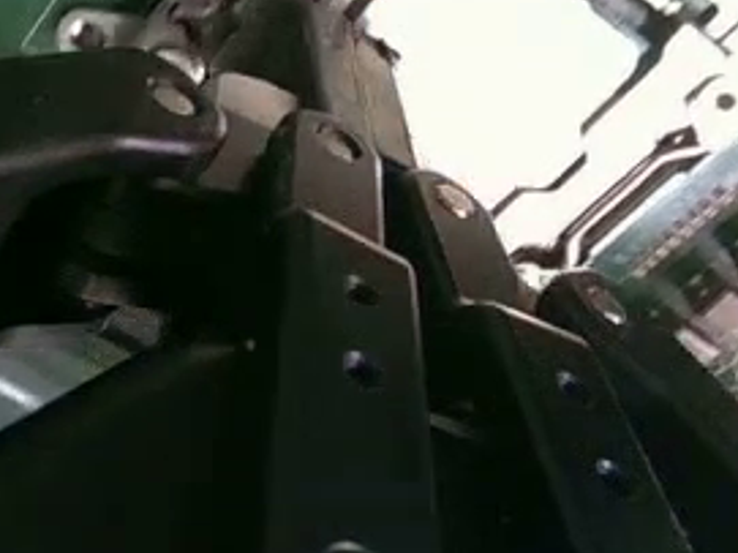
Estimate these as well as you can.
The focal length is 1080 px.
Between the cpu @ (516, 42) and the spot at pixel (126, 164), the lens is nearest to the spot at pixel (126, 164).
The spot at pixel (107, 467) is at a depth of 7.4 centimeters.
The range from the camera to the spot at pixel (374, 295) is 9.6 centimeters.
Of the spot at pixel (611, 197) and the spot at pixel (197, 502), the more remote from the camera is the spot at pixel (611, 197).
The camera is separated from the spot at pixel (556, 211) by 18.0 centimeters.
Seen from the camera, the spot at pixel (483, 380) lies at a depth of 9.8 centimeters.
